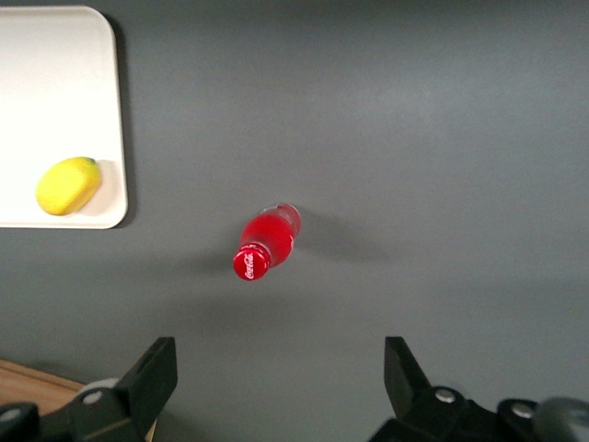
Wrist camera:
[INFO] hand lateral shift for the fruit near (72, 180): left by 25.8cm
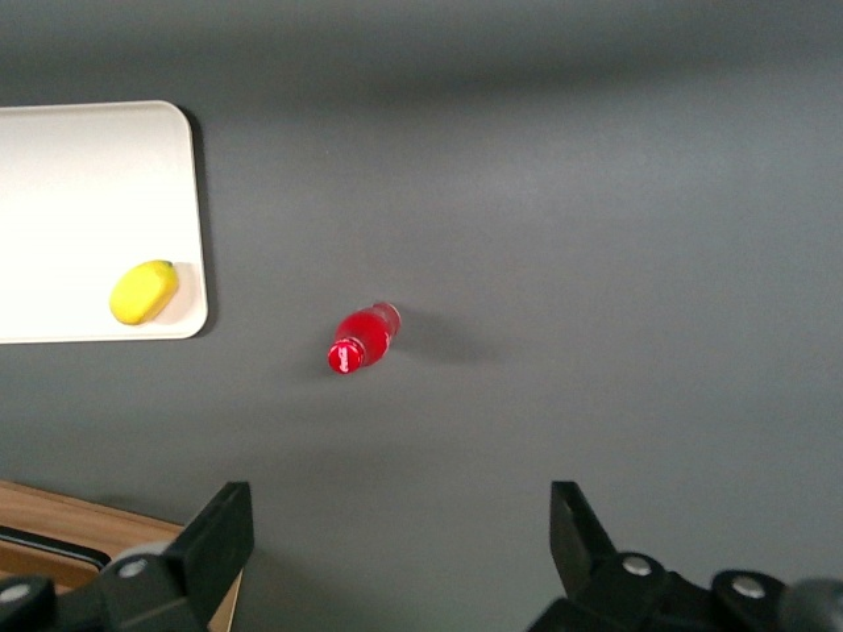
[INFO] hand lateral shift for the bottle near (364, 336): left by 4.7cm
